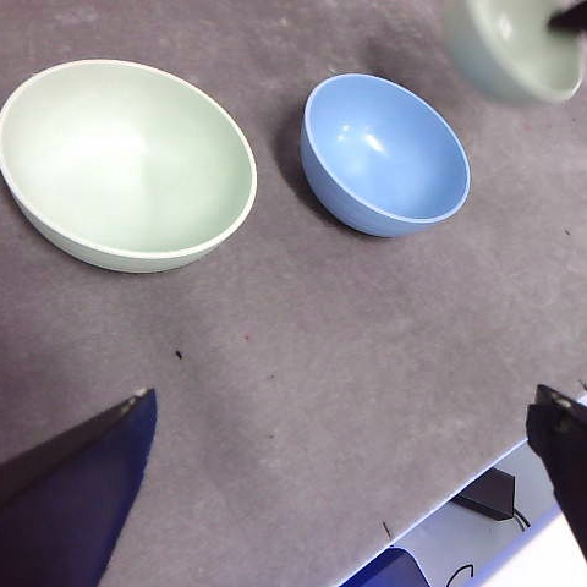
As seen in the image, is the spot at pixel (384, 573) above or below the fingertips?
below
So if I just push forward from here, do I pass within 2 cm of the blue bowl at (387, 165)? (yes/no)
no
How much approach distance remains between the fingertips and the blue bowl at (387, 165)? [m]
0.359 m
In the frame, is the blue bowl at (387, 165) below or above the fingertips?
above
